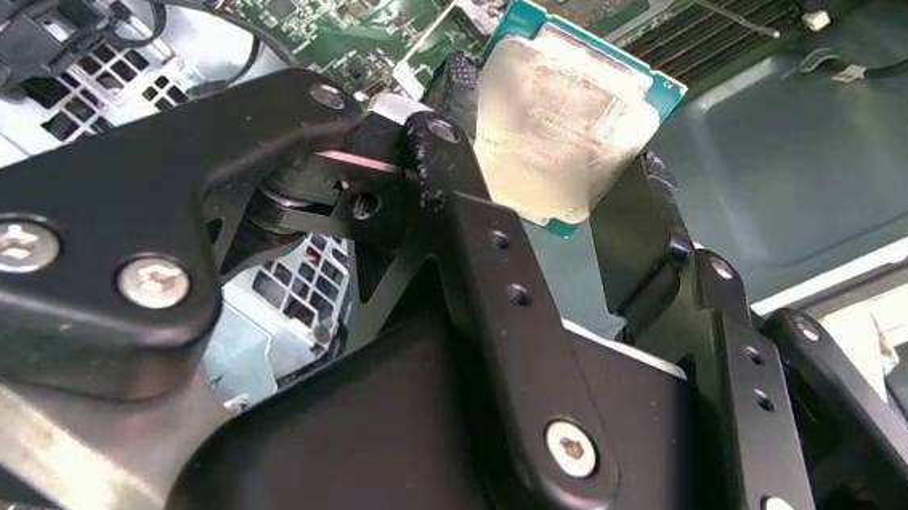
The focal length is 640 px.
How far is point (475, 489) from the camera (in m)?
0.062
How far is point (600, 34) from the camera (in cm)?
31.7
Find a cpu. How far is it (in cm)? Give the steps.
Position in the image: (560, 130)
Opposite edges: (477, 80), (628, 164)
Size in the image = √((628 - 477)² + (164 - 80)²) = 173 px
Real size ≈ 4.0 cm
Depth = focal length × real size / size in the image = 640 × 4.0 / 173 = 14.8 cm
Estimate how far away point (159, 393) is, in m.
0.061
